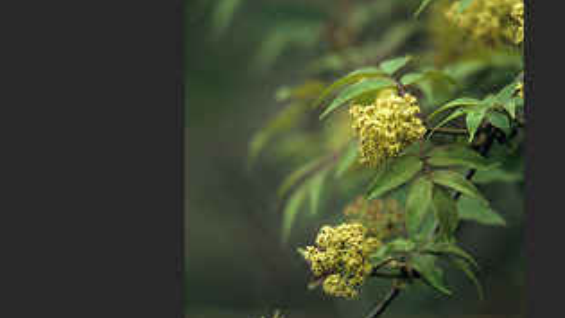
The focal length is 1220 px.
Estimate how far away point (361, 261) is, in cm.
82.0
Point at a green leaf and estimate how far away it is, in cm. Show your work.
Position in the image: (357, 92)
Opposite edges: (320, 115), (391, 79)
Size in the image = sqrt((391 - 320)^2 + (115 - 79)^2) = 80 px
True size: about 5.4 cm
Depth = focal length * true size / size in the image = 1220 * 5.4 / 80 = 82.3 cm
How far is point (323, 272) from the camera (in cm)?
81.4
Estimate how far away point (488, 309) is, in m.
1.13
